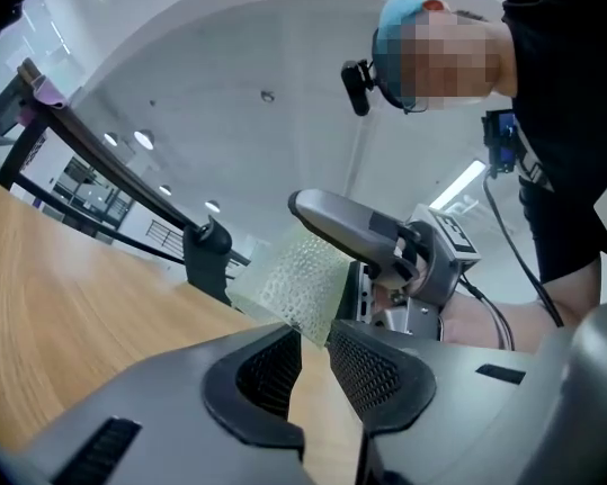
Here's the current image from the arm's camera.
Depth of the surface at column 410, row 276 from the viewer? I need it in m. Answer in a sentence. In camera coordinates, the surface at column 410, row 276 has a depth of 0.11 metres.
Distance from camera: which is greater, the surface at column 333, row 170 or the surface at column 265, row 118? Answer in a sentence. Measured from the camera, the farther of the surface at column 333, row 170 and the surface at column 265, row 118 is the surface at column 333, row 170.
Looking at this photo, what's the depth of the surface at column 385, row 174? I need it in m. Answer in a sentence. The range from the camera to the surface at column 385, row 174 is 2.83 metres.
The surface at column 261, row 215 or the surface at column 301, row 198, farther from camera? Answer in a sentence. Out of the surface at column 261, row 215 and the surface at column 301, row 198, the one further from the camera is the surface at column 261, row 215.
